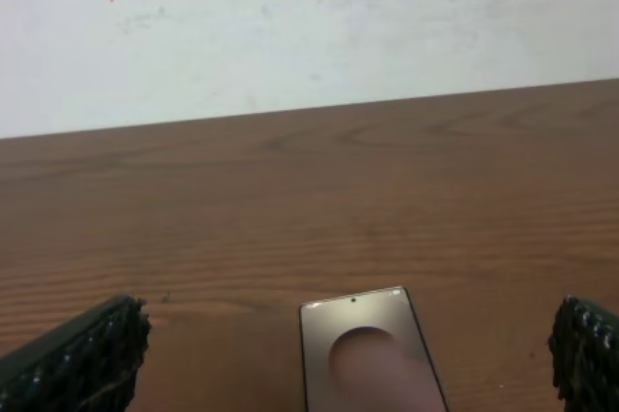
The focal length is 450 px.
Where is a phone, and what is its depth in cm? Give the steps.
Location: (368, 369)
Edge pixels: (302, 359), (426, 348)
Span in the image = √((426 - 302)² + (359 - 348)²) = 124 px
Physical span ≈ 7.5 cm
Distance from the camera = focal length × physical span / span in the image = 450 × 7.5 / 124 = 27.2 cm
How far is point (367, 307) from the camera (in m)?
0.301
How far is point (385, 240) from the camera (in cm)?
37.4
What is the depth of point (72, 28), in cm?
52.7
